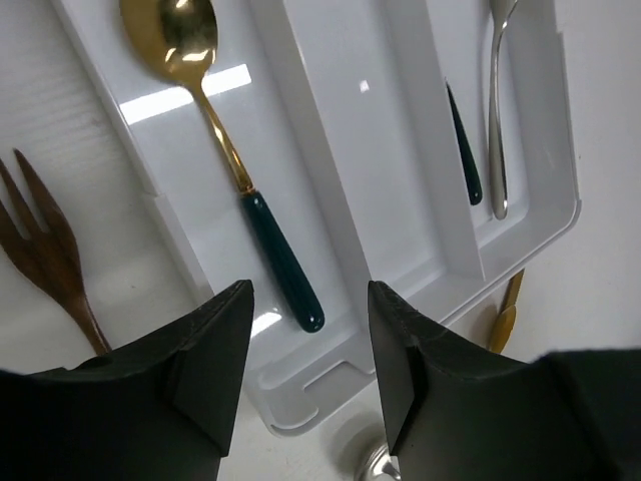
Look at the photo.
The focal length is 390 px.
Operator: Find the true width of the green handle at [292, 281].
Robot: Around 0.013 meters
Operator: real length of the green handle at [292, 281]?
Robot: Around 0.083 meters
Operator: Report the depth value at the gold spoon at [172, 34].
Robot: Around 0.160 meters
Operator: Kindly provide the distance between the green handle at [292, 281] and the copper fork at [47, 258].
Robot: Around 0.108 meters
